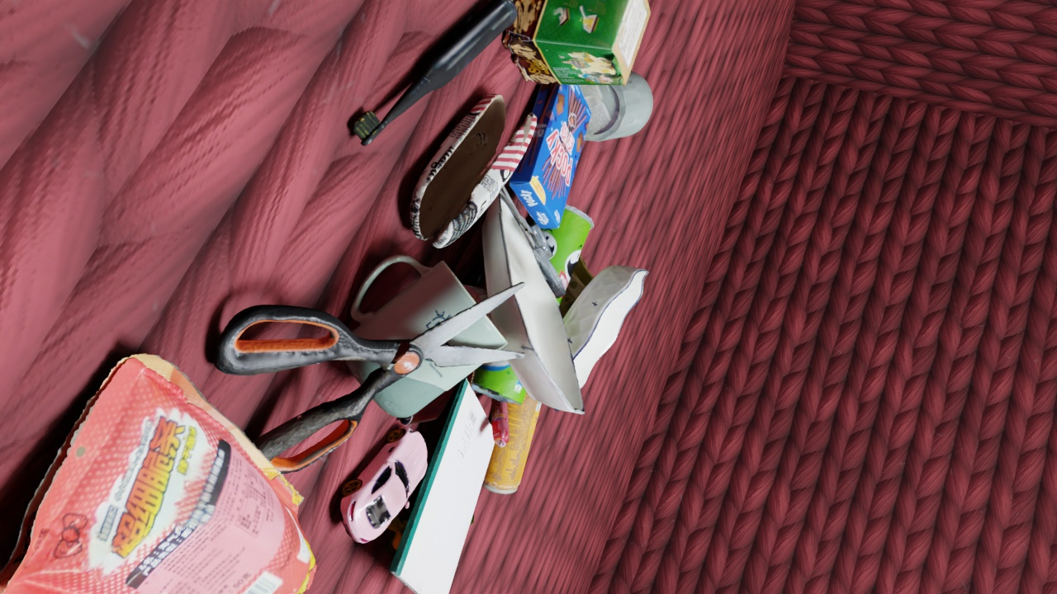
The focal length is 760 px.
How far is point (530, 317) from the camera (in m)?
0.848
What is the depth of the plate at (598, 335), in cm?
94.4
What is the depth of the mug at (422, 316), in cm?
59.4
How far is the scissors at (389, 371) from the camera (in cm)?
51.5
